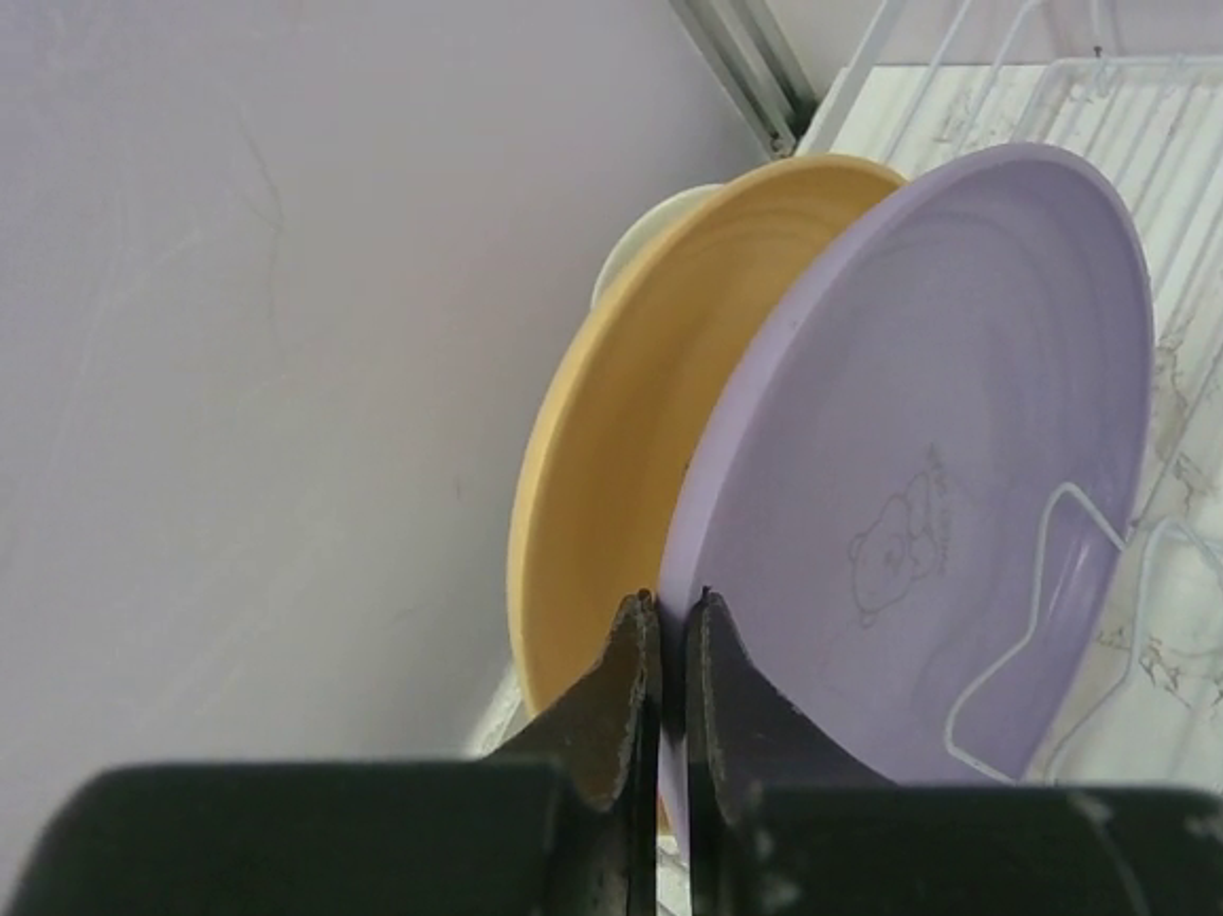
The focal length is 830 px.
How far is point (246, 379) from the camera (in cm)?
33.3
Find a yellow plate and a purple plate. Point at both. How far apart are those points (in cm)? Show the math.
Yellow plate: at (642, 375), depth ≈ 19.4 cm
Purple plate: at (953, 369), depth ≈ 18.5 cm
Gap in the image plane ≈ 7.0 cm
Depth gap = 19.4 - 18.5 = 0.9 cm
Straight-line distance = sqrt(gap in the image plane^2 + depth gap^2) = sqrt(7.0^2 + 0.9^2) = 7.1 cm
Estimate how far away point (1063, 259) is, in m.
0.189
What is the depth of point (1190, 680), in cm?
27.0
